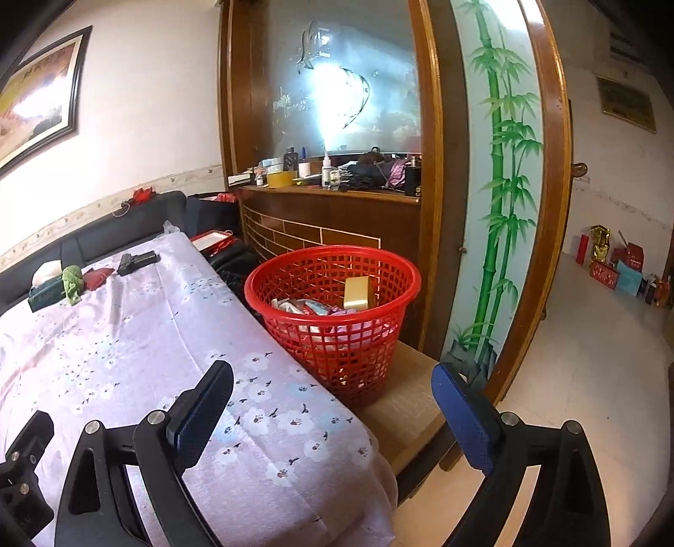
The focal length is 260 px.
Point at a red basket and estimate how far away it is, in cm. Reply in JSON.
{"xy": [332, 274], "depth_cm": 41.1}
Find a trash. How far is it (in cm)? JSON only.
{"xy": [314, 306], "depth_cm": 36.3}
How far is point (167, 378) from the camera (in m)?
0.212
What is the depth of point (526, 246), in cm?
45.6
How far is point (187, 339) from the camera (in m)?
0.265
